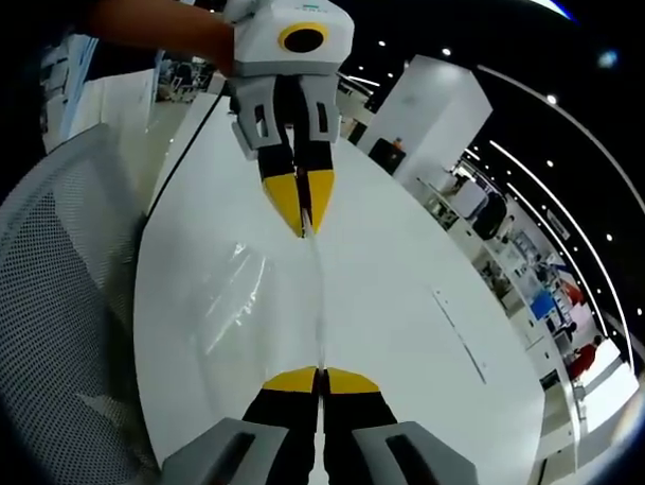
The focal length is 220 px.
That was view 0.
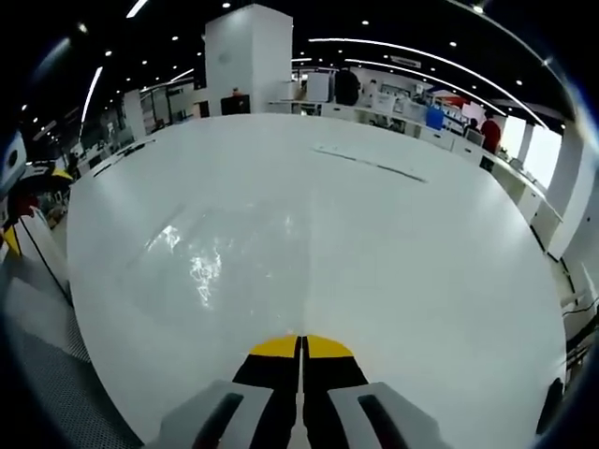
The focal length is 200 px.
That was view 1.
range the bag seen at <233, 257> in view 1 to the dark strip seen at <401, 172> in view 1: 16.0 inches
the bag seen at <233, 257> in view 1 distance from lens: 8.3 inches
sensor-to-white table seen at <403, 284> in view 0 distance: 18.3 inches
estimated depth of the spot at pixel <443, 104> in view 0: 82.0 inches
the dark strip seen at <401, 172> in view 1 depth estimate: 15.9 inches
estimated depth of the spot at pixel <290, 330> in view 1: 6.0 inches
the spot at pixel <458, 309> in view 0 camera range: 20.5 inches
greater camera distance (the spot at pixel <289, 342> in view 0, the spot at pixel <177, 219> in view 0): the spot at pixel <177, 219> in view 0
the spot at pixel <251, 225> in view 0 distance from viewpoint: 14.5 inches
